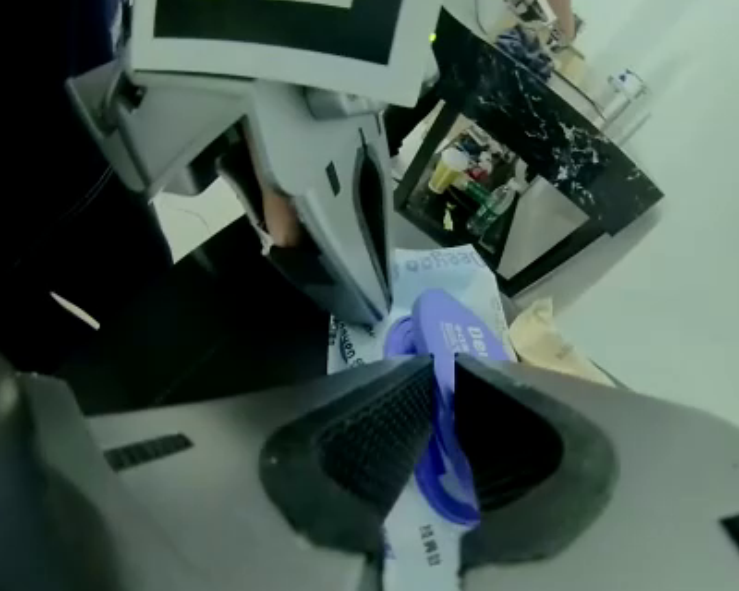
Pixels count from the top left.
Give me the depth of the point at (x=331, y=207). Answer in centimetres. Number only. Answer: 10.5
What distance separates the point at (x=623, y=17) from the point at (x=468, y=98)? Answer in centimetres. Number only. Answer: 119.5
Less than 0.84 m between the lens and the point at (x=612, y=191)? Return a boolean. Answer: true
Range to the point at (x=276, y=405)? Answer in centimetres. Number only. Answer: 6.2
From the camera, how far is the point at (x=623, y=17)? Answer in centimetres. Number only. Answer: 47.7
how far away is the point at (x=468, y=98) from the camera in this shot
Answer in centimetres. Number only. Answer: 41.8
